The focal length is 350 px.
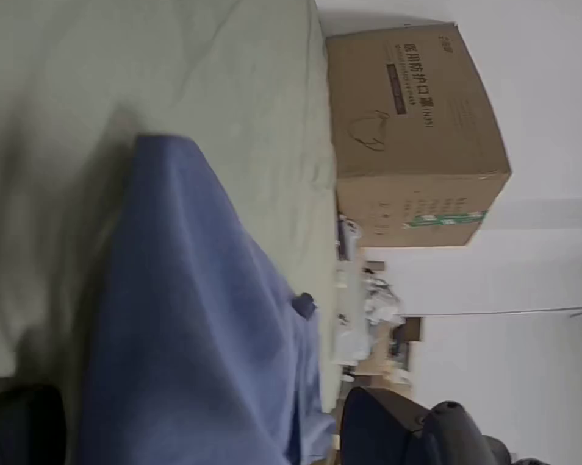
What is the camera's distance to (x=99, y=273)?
0.092m

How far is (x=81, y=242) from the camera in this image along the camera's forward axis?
0.085 meters

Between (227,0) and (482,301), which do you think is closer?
(227,0)

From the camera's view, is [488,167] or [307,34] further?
[488,167]

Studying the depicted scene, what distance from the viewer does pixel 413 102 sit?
943 millimetres

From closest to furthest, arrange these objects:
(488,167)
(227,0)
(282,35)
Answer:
(227,0) → (282,35) → (488,167)

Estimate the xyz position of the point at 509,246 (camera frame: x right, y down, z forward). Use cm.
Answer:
(181.8, 10.6, 255.9)

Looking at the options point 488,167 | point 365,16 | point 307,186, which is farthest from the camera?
point 365,16

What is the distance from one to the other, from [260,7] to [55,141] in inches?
11.14

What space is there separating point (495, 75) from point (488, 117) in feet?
1.843

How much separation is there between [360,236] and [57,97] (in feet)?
3.957

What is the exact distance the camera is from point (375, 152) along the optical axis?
0.910 meters

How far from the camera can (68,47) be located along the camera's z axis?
75 millimetres

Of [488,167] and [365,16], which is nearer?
[488,167]

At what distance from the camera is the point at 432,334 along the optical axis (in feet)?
9.739

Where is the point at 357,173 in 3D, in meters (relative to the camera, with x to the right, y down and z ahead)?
(0.177, -0.151, 0.896)

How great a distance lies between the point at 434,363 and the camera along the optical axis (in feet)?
9.456

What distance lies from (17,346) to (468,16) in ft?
4.594

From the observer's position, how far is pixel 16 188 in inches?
2.45

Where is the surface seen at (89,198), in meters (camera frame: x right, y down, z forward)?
(-0.057, -0.010, 0.088)

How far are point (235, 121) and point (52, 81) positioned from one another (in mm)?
139

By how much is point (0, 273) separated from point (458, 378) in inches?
134.94

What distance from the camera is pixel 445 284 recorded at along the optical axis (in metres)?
2.955
